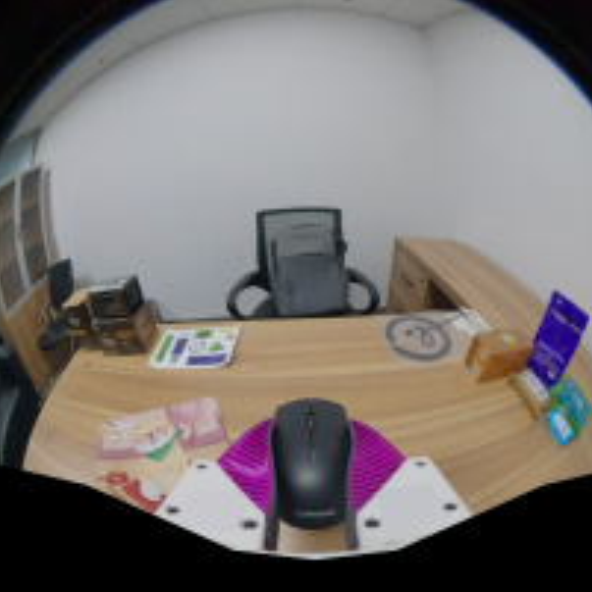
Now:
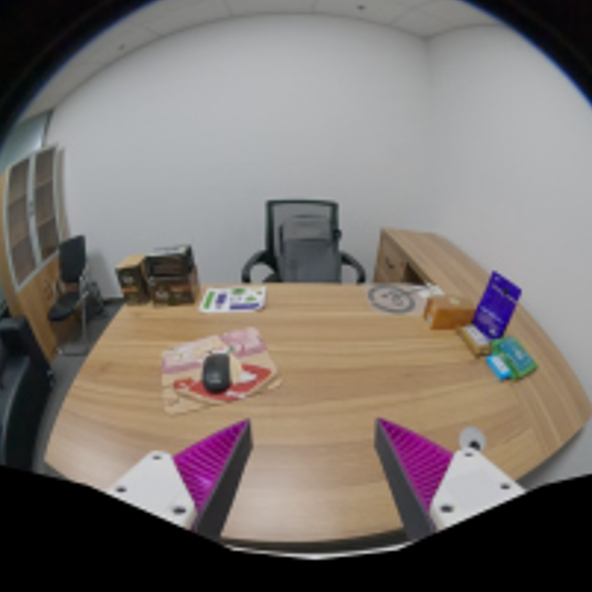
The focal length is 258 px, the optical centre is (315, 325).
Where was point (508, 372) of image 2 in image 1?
[570, 433]
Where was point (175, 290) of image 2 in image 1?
[121, 336]
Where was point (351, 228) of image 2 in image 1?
[358, 237]
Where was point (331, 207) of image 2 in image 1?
[333, 214]
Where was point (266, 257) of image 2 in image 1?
[259, 279]
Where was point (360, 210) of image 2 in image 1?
[368, 218]
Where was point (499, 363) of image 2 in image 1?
[561, 423]
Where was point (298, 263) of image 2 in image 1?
[295, 285]
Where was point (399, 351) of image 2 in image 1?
[435, 431]
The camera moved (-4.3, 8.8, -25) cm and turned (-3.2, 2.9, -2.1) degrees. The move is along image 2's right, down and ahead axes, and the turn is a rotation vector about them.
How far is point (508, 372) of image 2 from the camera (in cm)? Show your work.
Same point in image 1: (570, 433)
Lens distortion: too large to triangulate
Depth by eye ≈ 53.5 cm
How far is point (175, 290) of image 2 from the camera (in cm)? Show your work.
Same point in image 1: (121, 336)
Lens distortion: too large to triangulate
Depth by eye ≈ 68.7 cm
